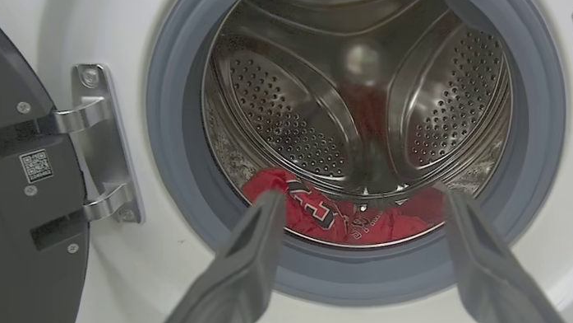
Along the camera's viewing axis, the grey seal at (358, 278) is 41cm out.
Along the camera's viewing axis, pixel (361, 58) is 68cm out.
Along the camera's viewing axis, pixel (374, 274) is 41cm out.
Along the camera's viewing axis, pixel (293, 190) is 58cm out.
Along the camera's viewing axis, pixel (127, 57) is 35cm out.
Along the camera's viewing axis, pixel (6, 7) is 33cm out.
